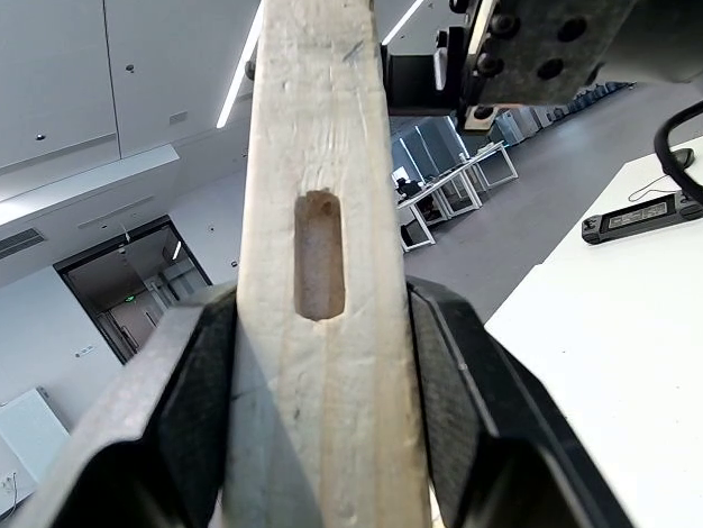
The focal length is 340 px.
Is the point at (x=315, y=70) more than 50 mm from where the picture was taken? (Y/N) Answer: Y.
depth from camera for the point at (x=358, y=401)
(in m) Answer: 0.069 m.
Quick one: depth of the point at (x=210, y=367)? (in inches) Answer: 2.5 in.
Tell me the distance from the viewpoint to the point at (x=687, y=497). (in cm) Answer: 28.1 cm.
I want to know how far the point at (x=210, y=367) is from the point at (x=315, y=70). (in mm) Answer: 91 mm.
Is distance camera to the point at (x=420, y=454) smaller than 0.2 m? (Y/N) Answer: Y.
